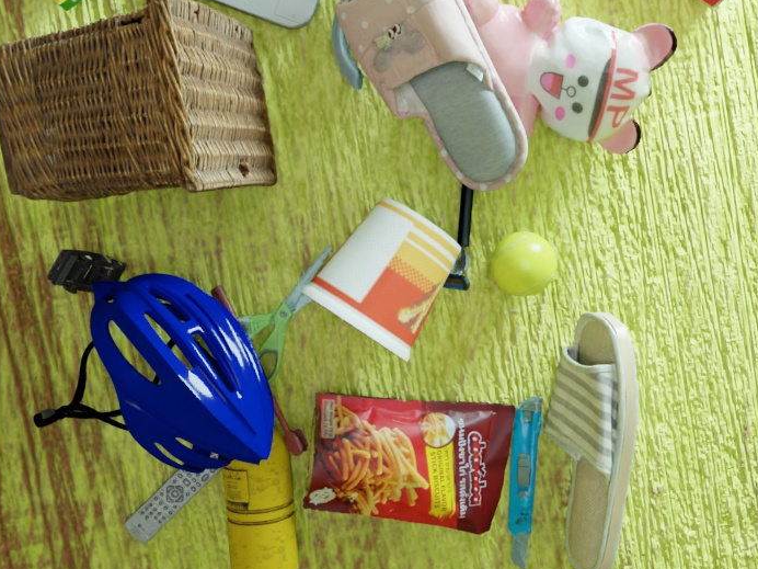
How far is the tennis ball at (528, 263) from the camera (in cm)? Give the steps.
Edges: (489, 263), (558, 263)
Actual span ≈ 6.9 cm
Span in the image = 558 - 489 = 69 px
Focal length ≈ 1010 px
Distance = focal length · actual span / span in the image = 1010 · 6.9 / 69 = 101.0 cm
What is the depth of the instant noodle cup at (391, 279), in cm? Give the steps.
Edges: (429, 219), (356, 329)
Actual span ≈ 12.8 cm
Span in the image = √((429 - 356)² + (329 - 219)²) = 132 px
Distance = focal length · actual span / span in the image = 1010 · 12.8 / 132 = 97.9 cm
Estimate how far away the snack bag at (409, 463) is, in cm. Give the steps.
Edges: (314, 450), (507, 471)
Actual span ≈ 20.1 cm
Span in the image = √((507 - 314)² + (471 - 450)²) = 194 px
Distance = focal length · actual span / span in the image = 1010 · 20.1 / 194 = 104.6 cm
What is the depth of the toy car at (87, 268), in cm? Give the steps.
Edges: (55, 259), (119, 280)
Actual span ≈ 6.6 cm
Span in the image = √((119 - 55)² + (280 - 259)²) = 67 px
Distance = focal length · actual span / span in the image = 1010 · 6.6 / 67 = 99.5 cm
